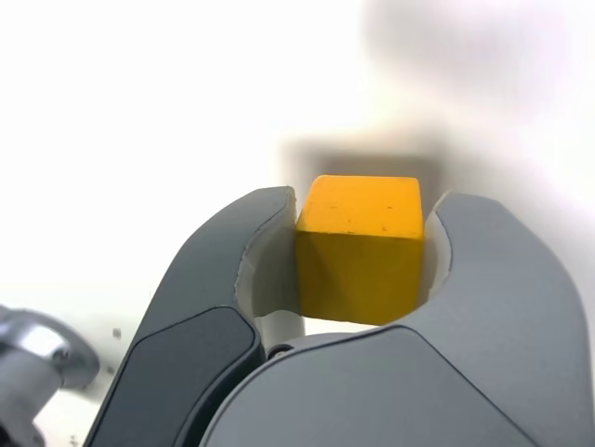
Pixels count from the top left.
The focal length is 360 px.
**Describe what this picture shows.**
A grey robot gripper has its two fingers around a small orange block above a bright, blurry white surface, with a rounded grey object at the lower left.

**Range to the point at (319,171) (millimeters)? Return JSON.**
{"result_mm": 190}

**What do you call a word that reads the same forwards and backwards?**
A palindrome

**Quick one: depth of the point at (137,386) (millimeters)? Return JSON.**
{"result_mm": 62}

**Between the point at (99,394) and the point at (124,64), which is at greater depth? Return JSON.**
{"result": "point at (99,394)"}

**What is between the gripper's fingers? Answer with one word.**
Cube

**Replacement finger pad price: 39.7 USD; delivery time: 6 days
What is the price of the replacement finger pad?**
The replacement finger pad costs 39.7 USD.

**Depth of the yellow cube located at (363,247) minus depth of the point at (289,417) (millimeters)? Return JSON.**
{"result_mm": 56}

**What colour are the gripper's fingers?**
Dark grey

